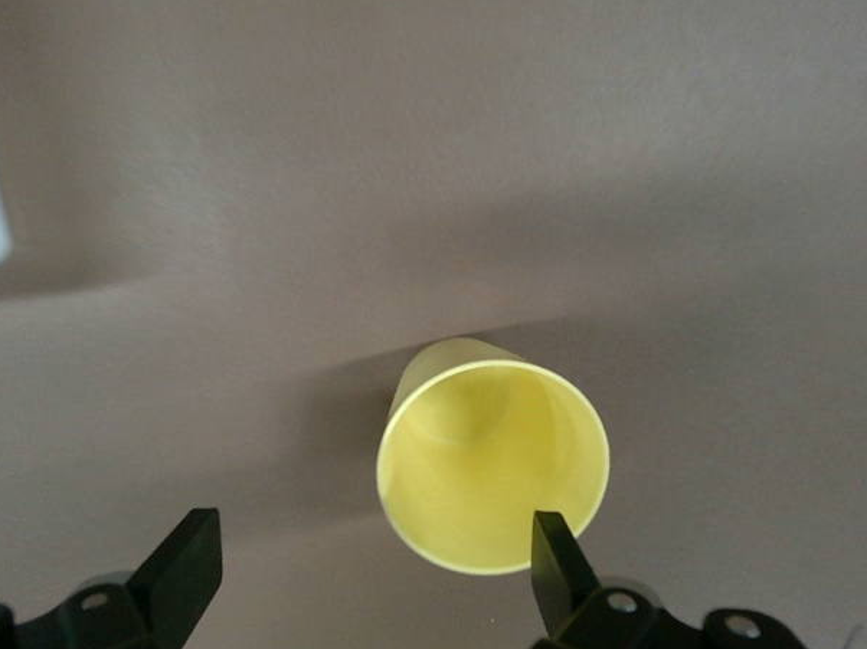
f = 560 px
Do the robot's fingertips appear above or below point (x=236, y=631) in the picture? The robot's fingertips appear above point (x=236, y=631) in the picture.
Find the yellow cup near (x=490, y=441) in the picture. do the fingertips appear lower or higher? In the picture, the fingertips appear lower than the yellow cup near (x=490, y=441).
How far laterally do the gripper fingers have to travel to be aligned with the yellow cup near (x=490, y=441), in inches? I'd say 1.8 inches right.
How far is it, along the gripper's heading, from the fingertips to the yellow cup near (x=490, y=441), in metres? Around 0.090 metres to go.
